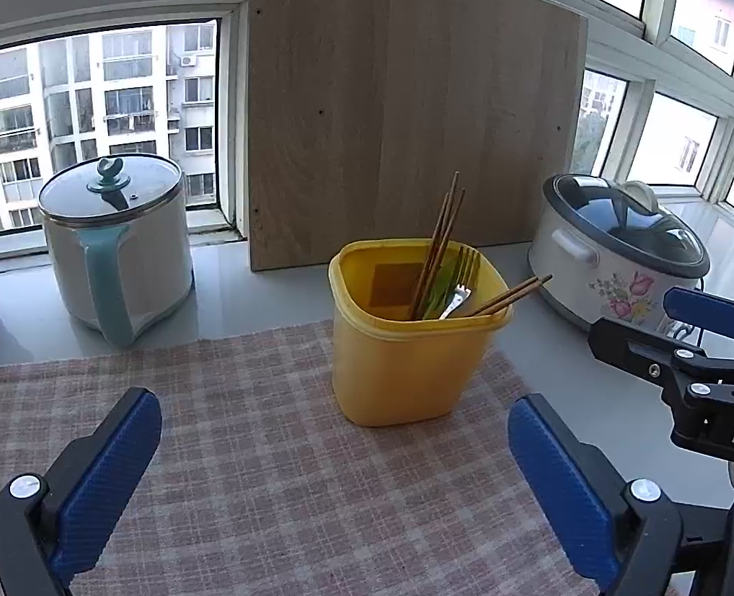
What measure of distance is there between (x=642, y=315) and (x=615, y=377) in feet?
0.282

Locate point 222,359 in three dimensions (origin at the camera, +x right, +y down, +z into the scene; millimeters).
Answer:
(-148, 64, 438)

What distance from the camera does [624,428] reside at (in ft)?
1.427

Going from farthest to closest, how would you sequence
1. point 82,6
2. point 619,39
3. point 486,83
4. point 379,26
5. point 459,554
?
1. point 619,39
2. point 486,83
3. point 379,26
4. point 82,6
5. point 459,554

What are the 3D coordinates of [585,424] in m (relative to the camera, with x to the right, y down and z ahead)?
(0.243, 0.142, 0.435)

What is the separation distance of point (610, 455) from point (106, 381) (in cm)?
52.6

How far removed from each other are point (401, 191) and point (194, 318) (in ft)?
1.045

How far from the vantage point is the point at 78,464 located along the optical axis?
0.075m

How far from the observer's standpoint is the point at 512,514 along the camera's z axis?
13.45 inches

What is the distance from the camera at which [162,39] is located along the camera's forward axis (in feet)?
1.504

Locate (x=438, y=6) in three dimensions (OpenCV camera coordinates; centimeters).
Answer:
(10.1, -37.3, 47.9)

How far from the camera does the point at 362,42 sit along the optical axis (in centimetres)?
47.0

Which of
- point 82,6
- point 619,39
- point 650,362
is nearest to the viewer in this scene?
point 650,362

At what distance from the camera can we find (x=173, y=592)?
0.248 meters

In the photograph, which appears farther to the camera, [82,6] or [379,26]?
[379,26]

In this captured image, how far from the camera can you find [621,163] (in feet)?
3.036

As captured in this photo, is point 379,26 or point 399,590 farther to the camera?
point 379,26

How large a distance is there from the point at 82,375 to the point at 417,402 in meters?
0.331

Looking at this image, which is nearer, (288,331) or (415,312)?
(415,312)

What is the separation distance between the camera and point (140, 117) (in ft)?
1.687

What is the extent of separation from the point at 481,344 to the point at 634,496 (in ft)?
0.941

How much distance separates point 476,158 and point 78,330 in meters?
0.578

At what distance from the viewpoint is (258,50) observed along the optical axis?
0.430 m
